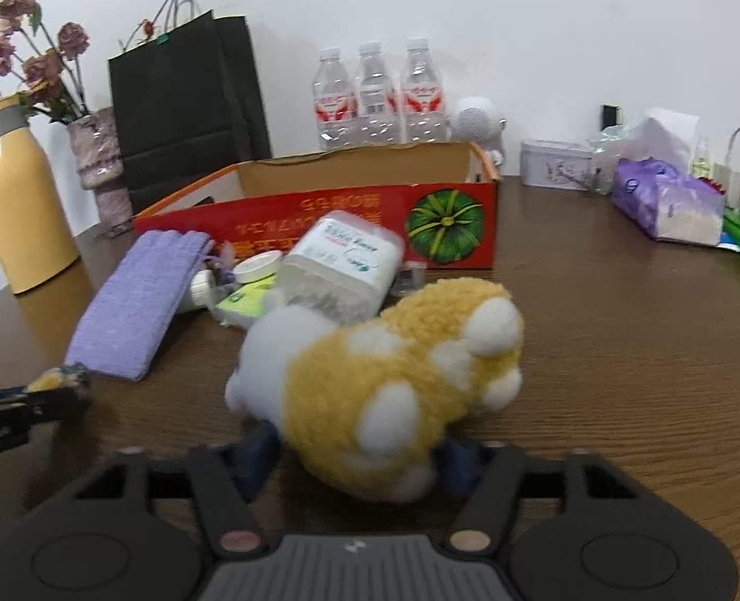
So how far away from us is the small tin at (x=557, y=163) in this picture?
Answer: 50.1 centimetres.
Estimate the distance between the camera and the point at (x=129, y=260).
Answer: 29.6 centimetres.
In three-dimensional space, how far apart are the small tin at (x=557, y=163) and the purple tissue pack at (x=667, y=208)?
Answer: 21.3 centimetres.
